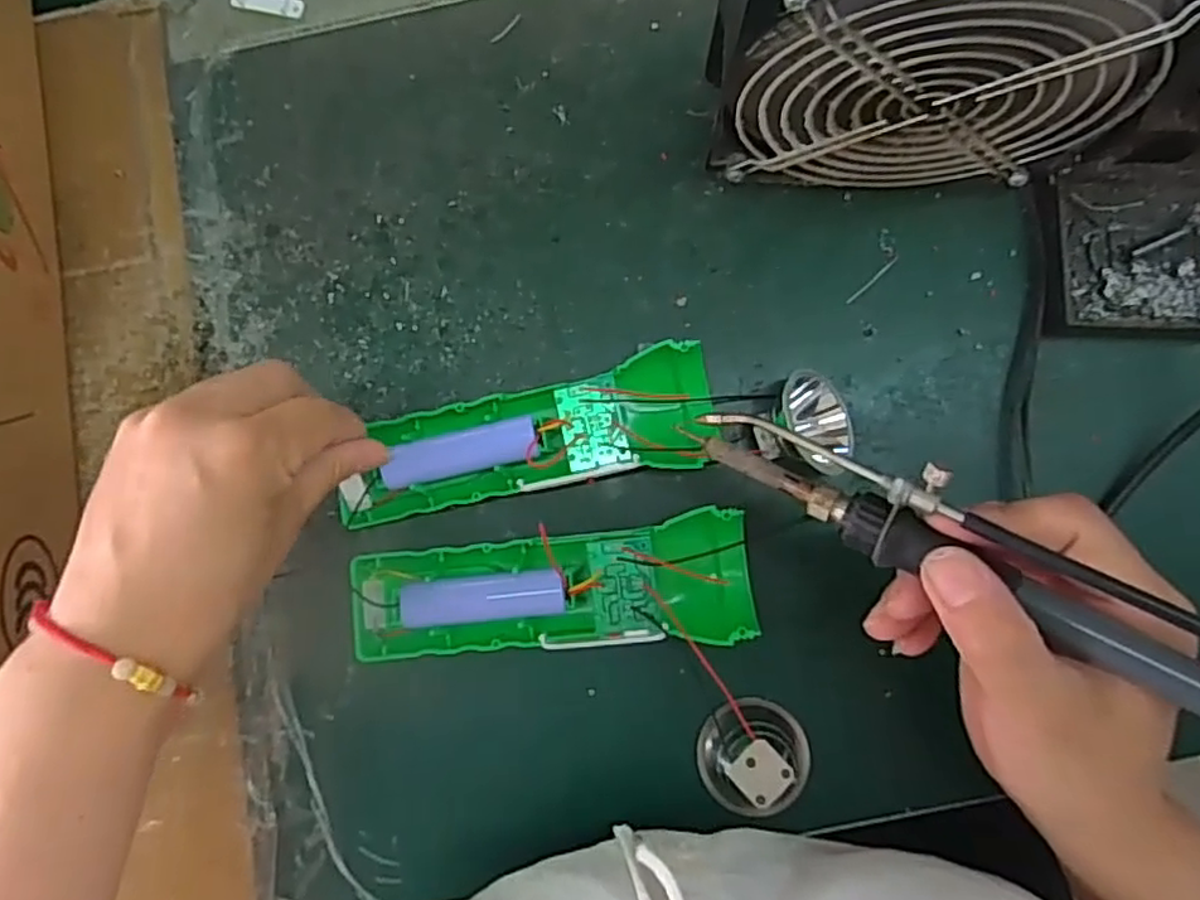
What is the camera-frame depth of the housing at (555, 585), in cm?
31.6
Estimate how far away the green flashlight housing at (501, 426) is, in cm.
32.1
